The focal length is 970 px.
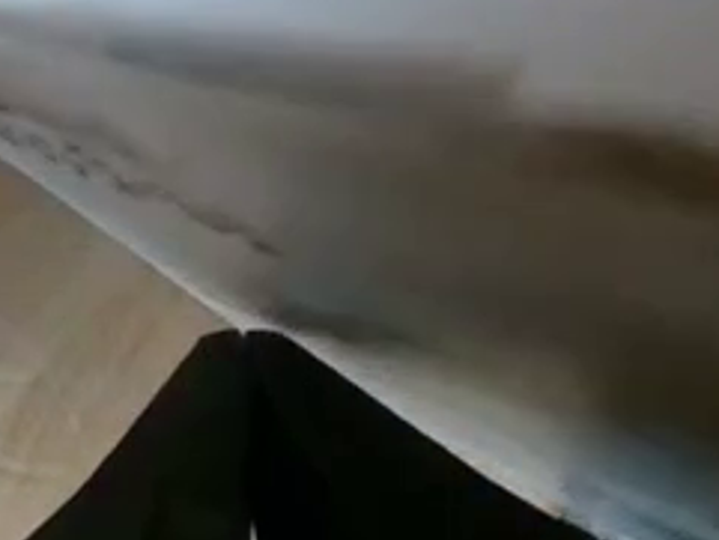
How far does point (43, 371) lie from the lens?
11.3 centimetres

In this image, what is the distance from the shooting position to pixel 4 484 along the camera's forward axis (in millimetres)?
114

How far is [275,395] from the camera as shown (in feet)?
0.294

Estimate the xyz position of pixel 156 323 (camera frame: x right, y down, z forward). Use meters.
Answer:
(-0.027, 0.007, 0.125)

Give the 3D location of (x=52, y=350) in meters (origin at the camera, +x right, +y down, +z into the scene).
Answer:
(-0.037, 0.010, 0.114)

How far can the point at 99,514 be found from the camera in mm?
65

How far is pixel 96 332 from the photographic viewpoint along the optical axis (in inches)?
4.65

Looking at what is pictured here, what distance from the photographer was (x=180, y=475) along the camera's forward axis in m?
0.071

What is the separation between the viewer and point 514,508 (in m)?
0.071

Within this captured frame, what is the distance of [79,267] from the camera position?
4.44 inches

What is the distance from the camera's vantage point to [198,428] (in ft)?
0.264
